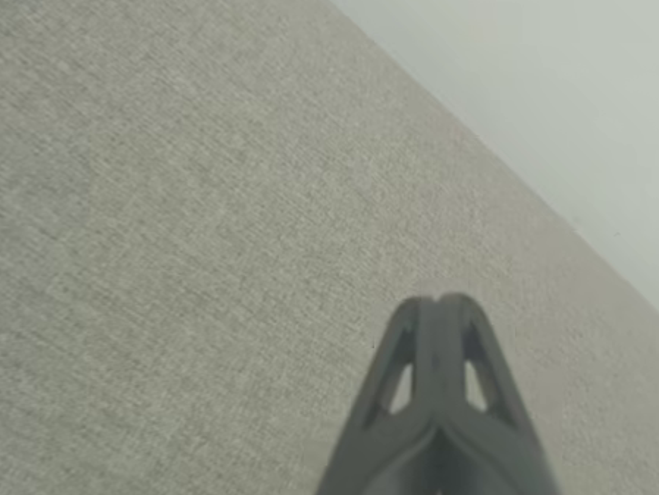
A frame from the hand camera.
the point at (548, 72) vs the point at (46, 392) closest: the point at (46, 392)
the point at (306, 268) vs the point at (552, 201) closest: the point at (306, 268)
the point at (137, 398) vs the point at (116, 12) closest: the point at (137, 398)
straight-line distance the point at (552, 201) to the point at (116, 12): 484 mm
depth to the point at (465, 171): 401 mm
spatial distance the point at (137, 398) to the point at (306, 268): 84 mm
